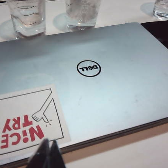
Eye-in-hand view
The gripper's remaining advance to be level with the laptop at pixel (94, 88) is 15.4 centimetres.
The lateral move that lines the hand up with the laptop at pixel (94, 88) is 4.9 centimetres to the right.
